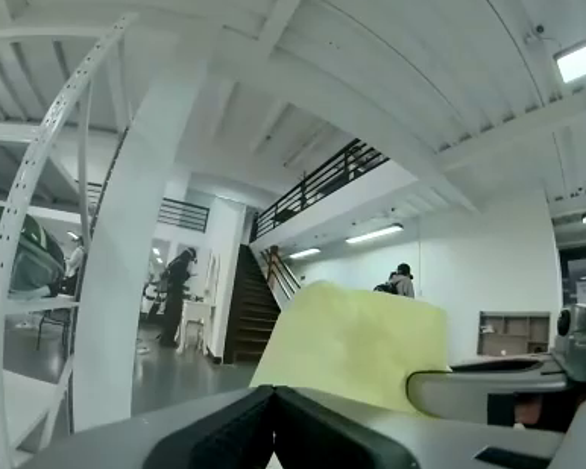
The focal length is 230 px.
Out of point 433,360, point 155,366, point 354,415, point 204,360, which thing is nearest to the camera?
point 354,415

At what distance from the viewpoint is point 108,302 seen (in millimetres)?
696

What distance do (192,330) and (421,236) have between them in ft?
12.864

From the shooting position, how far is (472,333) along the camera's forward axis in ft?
7.678

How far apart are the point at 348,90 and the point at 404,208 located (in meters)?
2.353

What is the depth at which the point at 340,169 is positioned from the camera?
161.15 inches

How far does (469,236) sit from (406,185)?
124.6 cm

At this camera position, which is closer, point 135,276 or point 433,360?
point 433,360

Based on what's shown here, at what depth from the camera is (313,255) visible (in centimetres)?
548.2

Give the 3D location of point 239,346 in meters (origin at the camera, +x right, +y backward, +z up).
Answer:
(-0.747, -2.897, -1.572)

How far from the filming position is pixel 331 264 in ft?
16.109

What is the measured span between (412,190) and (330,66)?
183.1cm

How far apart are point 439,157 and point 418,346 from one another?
2.810 m

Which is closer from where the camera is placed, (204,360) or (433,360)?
(433,360)

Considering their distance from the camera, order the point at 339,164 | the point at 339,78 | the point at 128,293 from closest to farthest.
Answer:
the point at 128,293 → the point at 339,78 → the point at 339,164

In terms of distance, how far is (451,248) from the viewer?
3018 millimetres

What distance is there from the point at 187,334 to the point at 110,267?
286.0cm

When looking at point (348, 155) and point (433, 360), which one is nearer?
point (433, 360)

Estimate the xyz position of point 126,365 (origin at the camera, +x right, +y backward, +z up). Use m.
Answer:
(-0.746, -0.763, -0.568)

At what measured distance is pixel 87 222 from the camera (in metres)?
0.720

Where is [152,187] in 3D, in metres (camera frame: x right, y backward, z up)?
(-0.614, -0.915, 0.227)

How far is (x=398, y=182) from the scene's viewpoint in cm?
276.7

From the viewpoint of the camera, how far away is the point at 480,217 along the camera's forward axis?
277.8 cm
